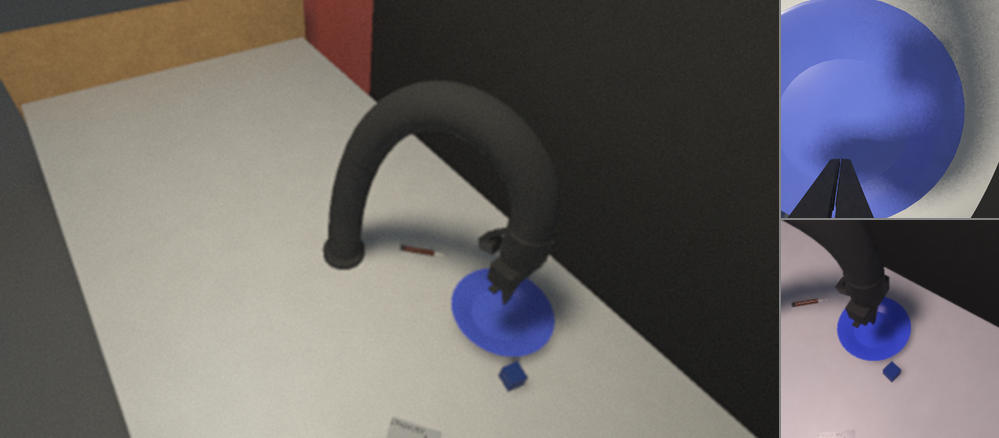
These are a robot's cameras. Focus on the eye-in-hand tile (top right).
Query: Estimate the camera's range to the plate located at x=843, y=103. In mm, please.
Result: Estimated at 143 mm.
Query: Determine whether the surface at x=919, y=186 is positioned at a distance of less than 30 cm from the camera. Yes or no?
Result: yes
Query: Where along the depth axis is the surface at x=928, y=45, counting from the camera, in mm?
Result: I'd say 131 mm.
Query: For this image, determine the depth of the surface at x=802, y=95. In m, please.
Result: Around 0.132 m.
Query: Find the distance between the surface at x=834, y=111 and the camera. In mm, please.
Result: Approximately 143 mm.
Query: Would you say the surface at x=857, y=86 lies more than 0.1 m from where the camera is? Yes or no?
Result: yes
